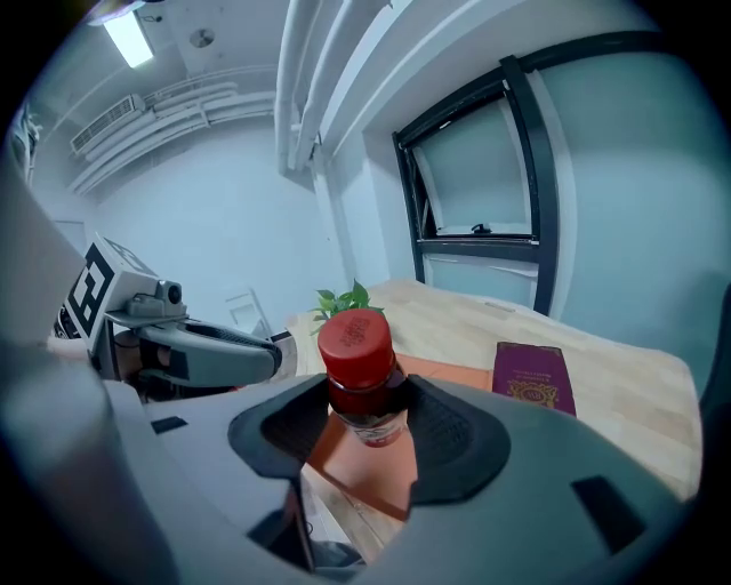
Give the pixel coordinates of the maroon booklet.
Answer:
(531,383)

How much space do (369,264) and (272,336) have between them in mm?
1578

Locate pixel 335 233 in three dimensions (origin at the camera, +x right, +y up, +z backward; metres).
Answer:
(-0.335, 0.607, -1.724)

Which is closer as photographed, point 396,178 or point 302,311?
point 396,178

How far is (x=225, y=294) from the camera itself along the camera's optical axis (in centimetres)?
169.9

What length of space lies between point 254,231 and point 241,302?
0.842m

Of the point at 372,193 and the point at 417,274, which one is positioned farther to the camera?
the point at 417,274

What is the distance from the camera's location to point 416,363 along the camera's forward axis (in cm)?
32.6

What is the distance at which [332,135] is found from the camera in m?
1.201

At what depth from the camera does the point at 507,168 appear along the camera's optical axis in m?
0.649

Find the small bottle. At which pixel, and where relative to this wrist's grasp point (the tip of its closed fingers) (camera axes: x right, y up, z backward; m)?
(364,373), offset (0.006, 0.019, 0.038)

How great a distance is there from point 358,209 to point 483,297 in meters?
1.205

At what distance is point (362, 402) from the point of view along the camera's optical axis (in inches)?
3.05

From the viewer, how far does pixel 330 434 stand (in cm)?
25.9

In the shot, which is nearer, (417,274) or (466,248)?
(466,248)

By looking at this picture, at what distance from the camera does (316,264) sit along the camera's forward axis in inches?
82.53

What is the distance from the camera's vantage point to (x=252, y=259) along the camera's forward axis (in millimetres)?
1768

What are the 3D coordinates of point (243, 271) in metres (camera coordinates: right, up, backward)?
(-1.431, 0.241, -1.747)

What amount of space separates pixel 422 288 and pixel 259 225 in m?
1.883
